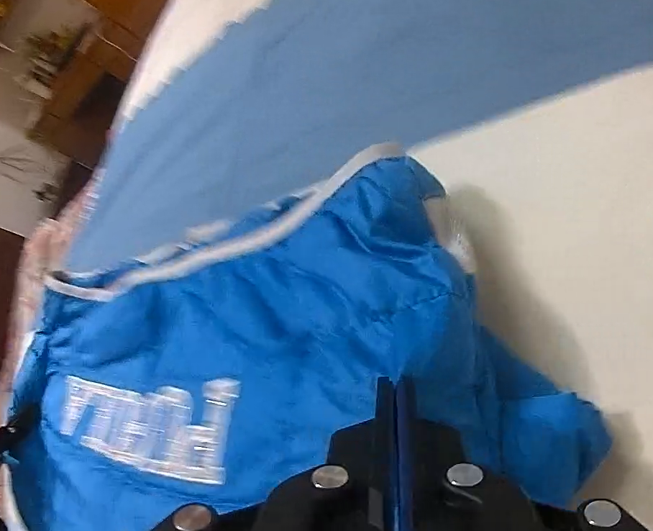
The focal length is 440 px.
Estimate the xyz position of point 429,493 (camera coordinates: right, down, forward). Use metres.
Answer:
(0.019, 0.045, 0.077)

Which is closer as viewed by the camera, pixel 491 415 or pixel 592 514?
pixel 592 514

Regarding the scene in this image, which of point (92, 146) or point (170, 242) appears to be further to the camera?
point (92, 146)

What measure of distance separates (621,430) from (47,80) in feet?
10.20

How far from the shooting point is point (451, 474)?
3.05 inches

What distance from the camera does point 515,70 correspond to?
0.23 metres

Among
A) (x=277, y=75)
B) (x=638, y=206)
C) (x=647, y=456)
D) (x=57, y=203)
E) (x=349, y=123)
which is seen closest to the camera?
(x=647, y=456)

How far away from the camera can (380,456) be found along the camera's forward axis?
9.0 cm

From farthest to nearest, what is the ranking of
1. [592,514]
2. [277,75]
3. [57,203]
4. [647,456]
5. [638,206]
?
[57,203]
[277,75]
[638,206]
[647,456]
[592,514]

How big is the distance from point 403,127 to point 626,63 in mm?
141

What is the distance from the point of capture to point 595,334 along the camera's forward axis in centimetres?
15.9

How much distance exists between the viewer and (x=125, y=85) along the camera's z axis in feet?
7.14

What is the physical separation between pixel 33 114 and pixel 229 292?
9.604 ft

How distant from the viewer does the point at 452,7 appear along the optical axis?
0.27 metres

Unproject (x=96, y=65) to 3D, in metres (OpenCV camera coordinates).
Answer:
(-1.305, -1.078, 2.018)

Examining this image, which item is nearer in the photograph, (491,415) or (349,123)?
(491,415)

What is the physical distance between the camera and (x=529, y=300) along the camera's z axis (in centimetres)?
18.2

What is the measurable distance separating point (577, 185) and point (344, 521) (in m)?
0.18

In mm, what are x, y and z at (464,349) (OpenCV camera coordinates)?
(44, 27, 136)

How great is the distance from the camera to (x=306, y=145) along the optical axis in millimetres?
312

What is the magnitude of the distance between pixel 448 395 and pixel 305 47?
34.0 cm

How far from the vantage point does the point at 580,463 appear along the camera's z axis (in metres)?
0.12

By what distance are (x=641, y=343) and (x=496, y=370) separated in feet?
0.21
